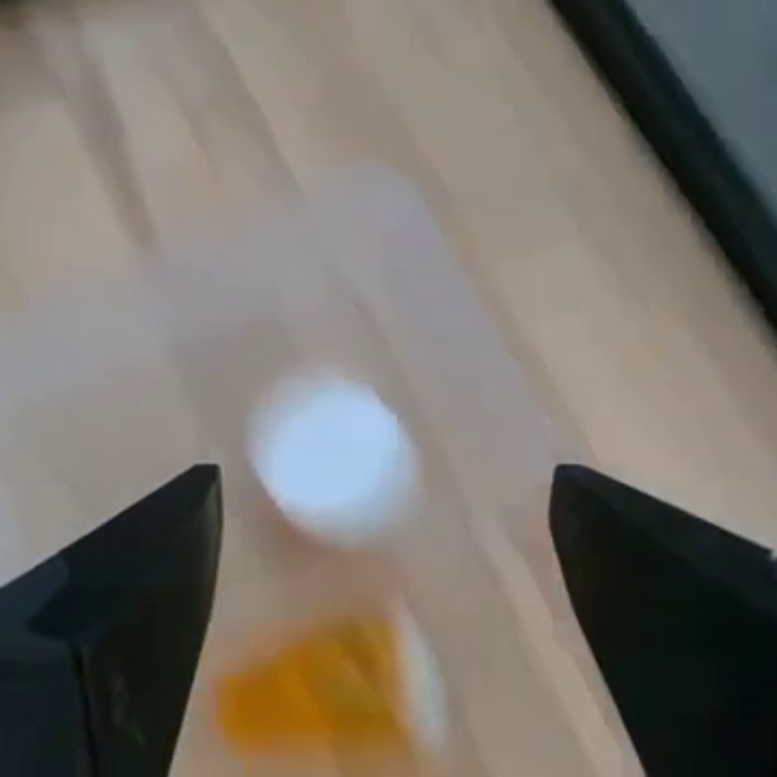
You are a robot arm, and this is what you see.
**Question:** What move in the plane at right angles to the fingers makes the tool tip face the orange bottle at x=311, y=689 head-on?
**Answer:** 0.009 meters to the left; 0.123 meters down

**Question:** The distance from the gripper fingertips to the blurred white cap at x=331, y=456 is what?
**Answer:** 0.095 meters

**Question:** Along the tool's pointing axis, how far past the tip is the orange bottle at x=311, y=689?
**Answer:** 0.089 meters

